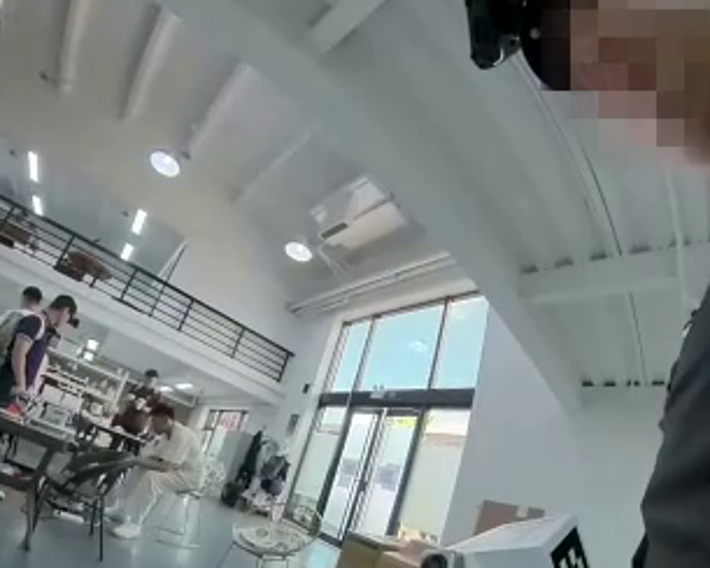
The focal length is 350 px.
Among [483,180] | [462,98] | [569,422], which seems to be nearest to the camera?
[462,98]

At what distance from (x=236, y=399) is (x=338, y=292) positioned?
3.12m

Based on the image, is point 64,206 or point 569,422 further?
point 64,206

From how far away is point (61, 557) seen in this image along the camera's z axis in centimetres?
109.5

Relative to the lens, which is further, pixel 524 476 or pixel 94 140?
pixel 94 140

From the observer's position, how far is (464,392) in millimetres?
4557

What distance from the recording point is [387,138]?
160.5cm

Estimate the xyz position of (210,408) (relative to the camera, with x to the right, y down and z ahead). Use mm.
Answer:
(-3114, 2600, 6813)

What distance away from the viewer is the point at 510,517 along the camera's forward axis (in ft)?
9.20

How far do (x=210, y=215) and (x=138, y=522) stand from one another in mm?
6274

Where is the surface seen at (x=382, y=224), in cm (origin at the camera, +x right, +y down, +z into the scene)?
(45.3, -96.2, 593.7)

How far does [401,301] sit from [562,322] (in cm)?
378.0

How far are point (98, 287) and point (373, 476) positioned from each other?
18.912ft

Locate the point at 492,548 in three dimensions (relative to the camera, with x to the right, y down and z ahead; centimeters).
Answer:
(8.0, 13.3, 14.9)

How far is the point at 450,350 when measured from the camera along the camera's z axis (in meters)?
5.19

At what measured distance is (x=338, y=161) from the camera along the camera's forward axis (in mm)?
5981

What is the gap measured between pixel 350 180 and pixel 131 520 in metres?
5.79

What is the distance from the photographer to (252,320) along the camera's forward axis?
7.29 m

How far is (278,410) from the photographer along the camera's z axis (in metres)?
6.82

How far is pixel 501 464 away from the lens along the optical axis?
3.37m

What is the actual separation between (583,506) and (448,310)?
3.50 m

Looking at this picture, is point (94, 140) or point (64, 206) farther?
point (64, 206)

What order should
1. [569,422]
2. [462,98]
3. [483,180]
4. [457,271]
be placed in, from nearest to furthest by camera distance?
[462,98] → [483,180] → [569,422] → [457,271]
